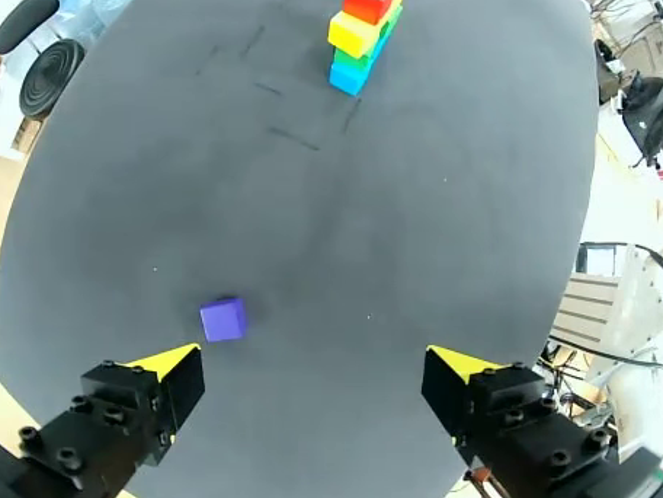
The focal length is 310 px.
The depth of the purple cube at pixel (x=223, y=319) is 233mm.
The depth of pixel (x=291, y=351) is 269mm.
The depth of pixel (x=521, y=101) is 295mm.
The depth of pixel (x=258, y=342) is 265mm.
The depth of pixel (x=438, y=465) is 287mm.
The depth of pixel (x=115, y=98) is 244mm.
